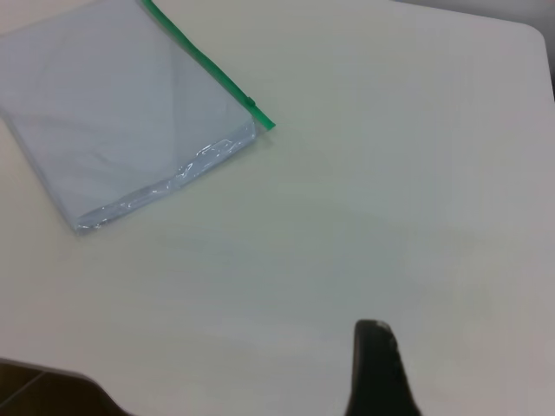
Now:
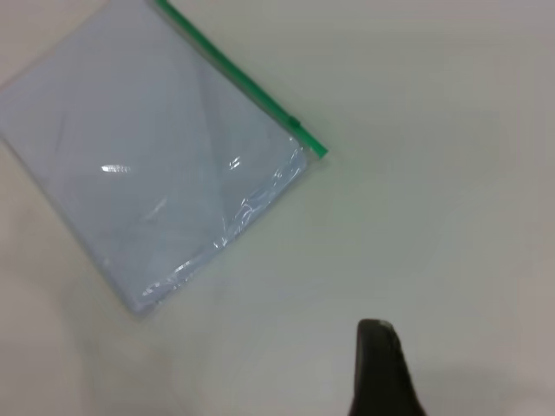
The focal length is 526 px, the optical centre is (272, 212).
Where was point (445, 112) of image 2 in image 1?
[373, 116]
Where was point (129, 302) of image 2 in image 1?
[70, 218]
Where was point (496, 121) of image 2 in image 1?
[412, 129]
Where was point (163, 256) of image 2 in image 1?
[112, 185]
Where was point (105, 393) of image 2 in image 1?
[27, 291]
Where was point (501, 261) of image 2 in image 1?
[407, 227]
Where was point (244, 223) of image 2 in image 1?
[192, 170]
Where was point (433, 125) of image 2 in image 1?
[363, 124]
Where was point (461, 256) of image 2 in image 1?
[375, 220]
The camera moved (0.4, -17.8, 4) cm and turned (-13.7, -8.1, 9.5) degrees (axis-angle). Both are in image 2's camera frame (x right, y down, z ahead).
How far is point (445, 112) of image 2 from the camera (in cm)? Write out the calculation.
Match in image 1: (373, 116)
Lens distortion: small
Without the rotation = (373, 116) rotated by (13.7, 8.1, -9.5) degrees = (434, -53)
Parallax in y = -53 - 112 = -165 px
Pixels from centre = -53 - 212 = -265 px
Depth = (focal length · move down - pixels from centre · move ahead) / parallax = (526 · (-17.8) - (-265) · 4) / (-165) = (-9362.8 - (-1060)) / (-165) = -8302.8 / (-165) = 50.3 cm
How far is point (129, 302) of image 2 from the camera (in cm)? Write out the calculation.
Match in image 1: (70, 218)
Lens distortion: small
Without the rotation = (70, 218) rotated by (13.7, 8.1, -9.5) degrees = (142, 120)
Parallax in y = 120 - 302 = -182 px
Pixels from centre = 120 - 212 = -92 px
Depth = (focal length · move down - pixels from centre · move ahead) / parallax = (526 · (-17.8) - (-92) · 4) / (-182) = (-9362.8 - (-368)) / (-182) = -8994.8 / (-182) = 49.4 cm
